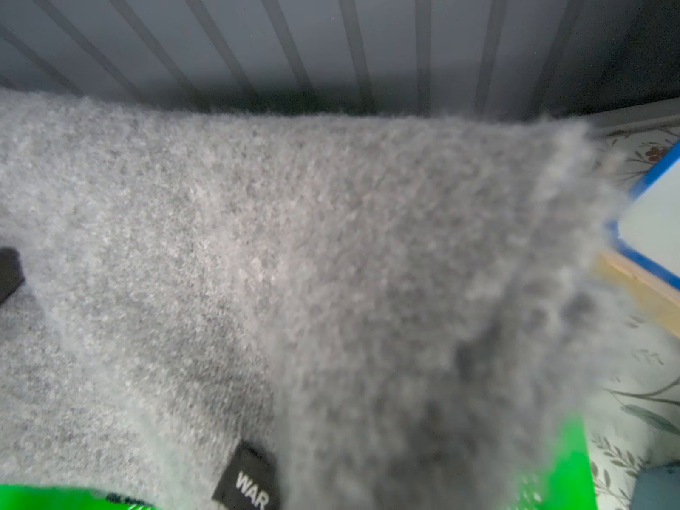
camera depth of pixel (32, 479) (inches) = 6.1
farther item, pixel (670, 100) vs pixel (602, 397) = pixel (670, 100)
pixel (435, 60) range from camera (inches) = 9.1
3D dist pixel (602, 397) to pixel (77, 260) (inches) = 13.2
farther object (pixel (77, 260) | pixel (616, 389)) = pixel (616, 389)
